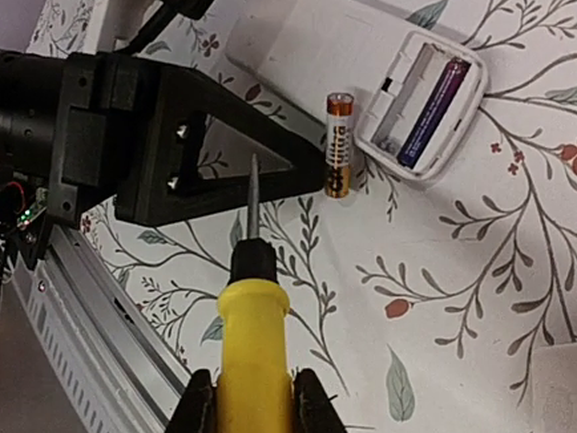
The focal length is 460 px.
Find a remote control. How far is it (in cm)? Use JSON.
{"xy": [334, 59], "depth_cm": 19.0}
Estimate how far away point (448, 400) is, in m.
0.143
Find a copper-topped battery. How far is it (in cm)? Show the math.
Position in the image: (338, 146)
Endpoints: (337, 197), (339, 93)
Size in pixels = sqrt((339 - 337)^2 + (197 - 93)^2) = 104 px
Real size: about 4.3 cm
Distance from the camera = focal length * real size / size in pixels = 460 * 4.3 / 104 = 19.0 cm
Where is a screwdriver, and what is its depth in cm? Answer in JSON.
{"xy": [250, 319], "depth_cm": 10.0}
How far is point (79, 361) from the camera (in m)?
0.313
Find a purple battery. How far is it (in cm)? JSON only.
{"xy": [432, 113], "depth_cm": 15.8}
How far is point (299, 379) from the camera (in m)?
0.082
